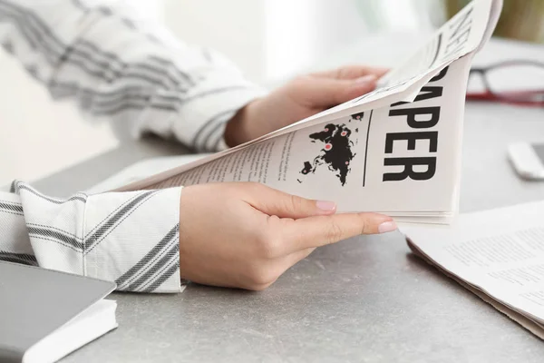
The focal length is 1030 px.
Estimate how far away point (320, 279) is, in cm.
79.9
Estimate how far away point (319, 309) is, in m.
0.74
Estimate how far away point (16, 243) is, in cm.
78.4
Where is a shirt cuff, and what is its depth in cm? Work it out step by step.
Pixel: (109, 237)
Edge pixels: (25, 219), (178, 250)
Apparent span = sqrt((178 - 25)**2 + (250 - 219)**2) = 156 px
True span ~ 11.5 cm
Depth = focal length * true span / apparent span = 1030 * 11.5 / 156 = 75.9 cm
